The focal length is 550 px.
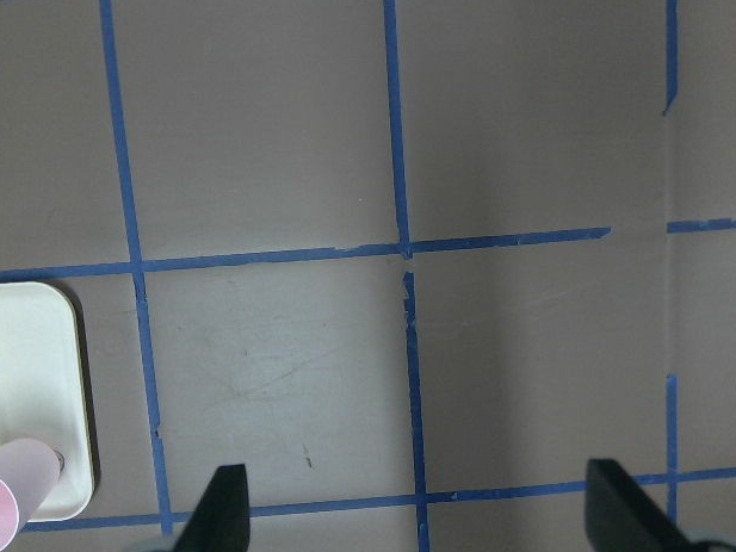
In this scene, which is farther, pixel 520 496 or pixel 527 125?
pixel 520 496

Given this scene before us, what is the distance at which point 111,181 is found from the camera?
1.590 ft

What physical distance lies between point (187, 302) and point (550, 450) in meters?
0.365

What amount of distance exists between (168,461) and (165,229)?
0.710ft

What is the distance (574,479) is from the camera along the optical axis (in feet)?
1.732

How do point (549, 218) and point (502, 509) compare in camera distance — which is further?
point (502, 509)

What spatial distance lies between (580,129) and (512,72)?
79mm

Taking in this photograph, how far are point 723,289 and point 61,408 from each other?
2.024 feet

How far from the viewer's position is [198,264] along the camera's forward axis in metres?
0.495

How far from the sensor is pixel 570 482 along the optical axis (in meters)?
0.528

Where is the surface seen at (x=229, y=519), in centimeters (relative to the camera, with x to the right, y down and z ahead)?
(-3.2, 5.6, 12.8)

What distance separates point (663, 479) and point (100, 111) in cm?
61.8

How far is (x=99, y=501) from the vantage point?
52.0 centimetres

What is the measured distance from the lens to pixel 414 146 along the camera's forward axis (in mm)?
486

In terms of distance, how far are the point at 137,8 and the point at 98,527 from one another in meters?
0.472

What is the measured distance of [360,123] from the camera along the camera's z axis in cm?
48.3

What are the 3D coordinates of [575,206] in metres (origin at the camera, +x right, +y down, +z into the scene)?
(0.186, -0.062, 0.496)

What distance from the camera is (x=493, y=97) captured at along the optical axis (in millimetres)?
483

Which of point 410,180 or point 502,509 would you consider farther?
point 502,509

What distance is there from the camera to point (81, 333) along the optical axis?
0.500 meters

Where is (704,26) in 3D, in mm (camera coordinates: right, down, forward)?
(294, -218, 480)
